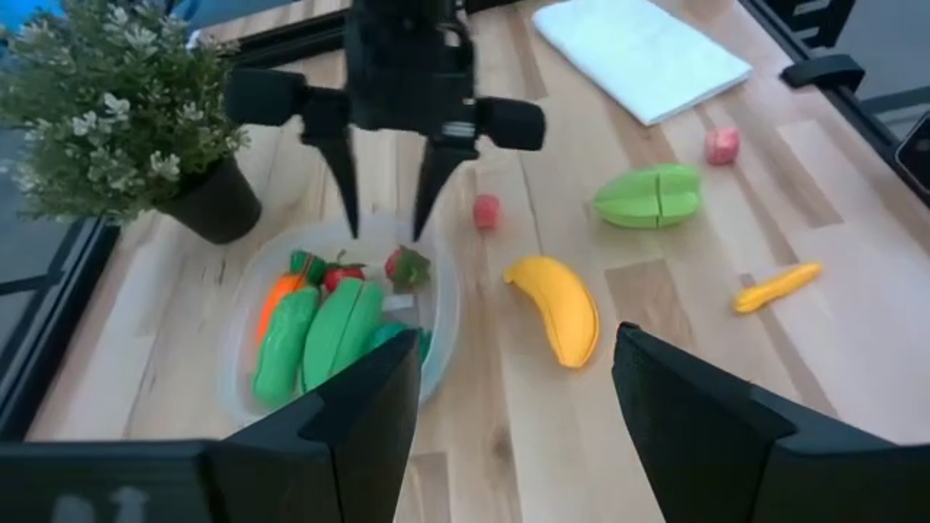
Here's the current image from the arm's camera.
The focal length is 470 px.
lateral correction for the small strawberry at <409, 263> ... left
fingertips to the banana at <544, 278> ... 229 millimetres
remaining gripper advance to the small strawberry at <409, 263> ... 243 millimetres
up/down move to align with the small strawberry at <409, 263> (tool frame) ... down by 66 millimetres
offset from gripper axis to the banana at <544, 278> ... right by 42 millimetres, then down by 67 millimetres
